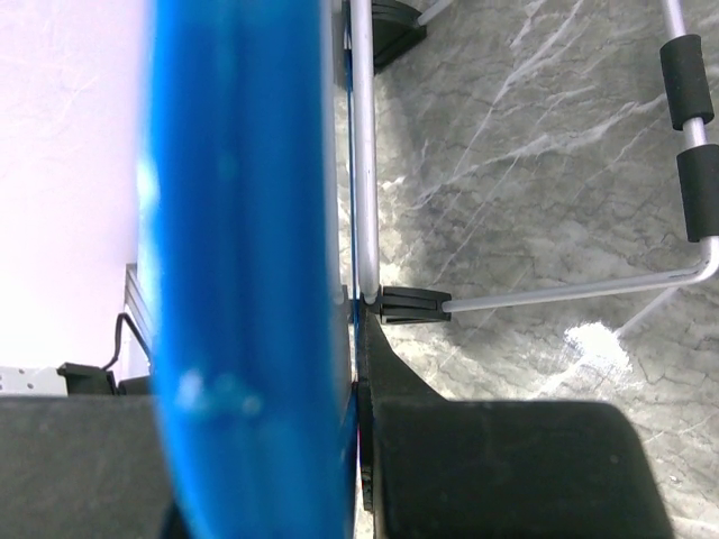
**What depth does the camera see the veined grey marble worktop at (539, 168) at?
(A) 0.183 metres
(B) 0.026 metres
(C) 0.050 metres
(D) 0.095 metres**
(A)

**What depth does the camera see pixel (690, 386) at?
(A) 0.102 metres
(B) 0.071 metres
(C) 0.050 metres
(D) 0.147 metres**
(D)

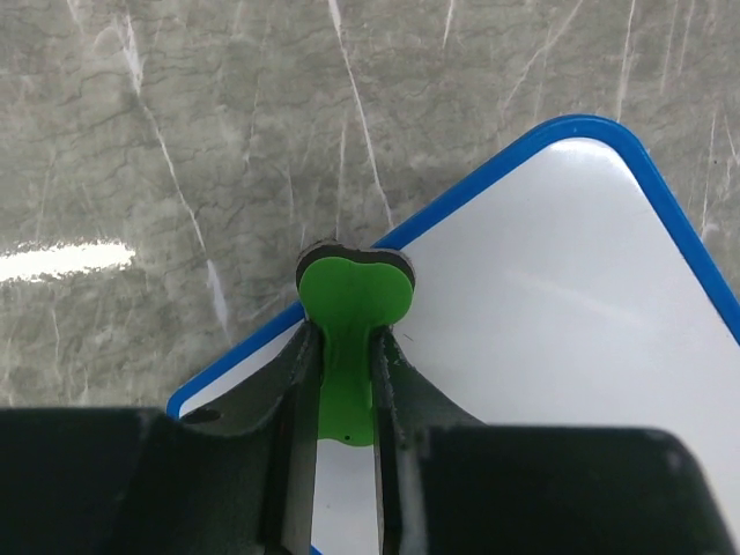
**What depth does the camera see the green eraser at (349, 313) at?
(A) 0.034 metres
(B) 0.278 metres
(C) 0.139 metres
(D) 0.069 metres**
(C)

**What depth does the camera see pixel (561, 177) at?
(A) 0.049 metres
(B) 0.081 metres
(C) 0.030 metres
(D) 0.134 metres**
(D)

